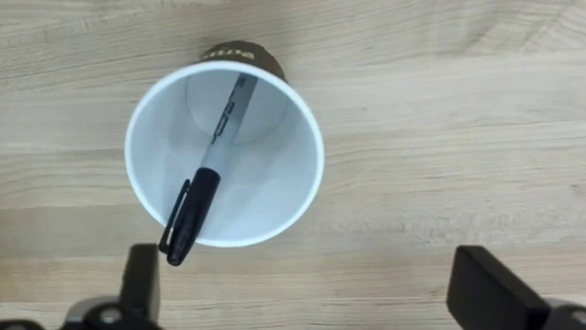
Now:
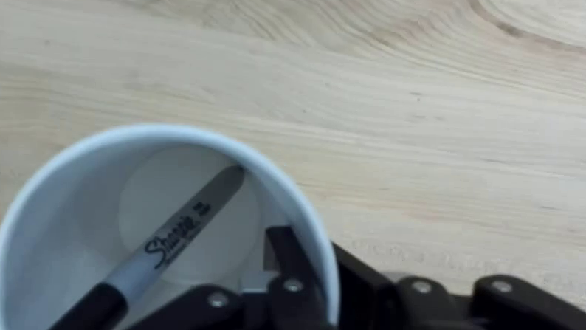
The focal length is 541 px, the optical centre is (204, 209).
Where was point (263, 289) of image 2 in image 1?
on the gripper
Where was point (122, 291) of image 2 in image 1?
moved
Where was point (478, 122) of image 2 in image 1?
out of view
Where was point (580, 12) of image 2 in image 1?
out of view
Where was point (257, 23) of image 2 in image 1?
out of view
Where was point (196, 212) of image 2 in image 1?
moved
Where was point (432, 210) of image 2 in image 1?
out of view
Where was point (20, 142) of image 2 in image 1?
[346, 199]
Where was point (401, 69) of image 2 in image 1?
out of view
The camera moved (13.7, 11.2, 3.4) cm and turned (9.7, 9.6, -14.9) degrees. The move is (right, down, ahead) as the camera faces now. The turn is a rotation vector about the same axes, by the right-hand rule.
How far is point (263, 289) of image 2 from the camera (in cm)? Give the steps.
In image 1: it moves with the camera, so can't triangulate
Depth by eye ≈ 13.4 cm
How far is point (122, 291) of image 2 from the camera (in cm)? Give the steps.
In image 1: it moved, so can't triangulate
Depth by eye ≈ 15.2 cm
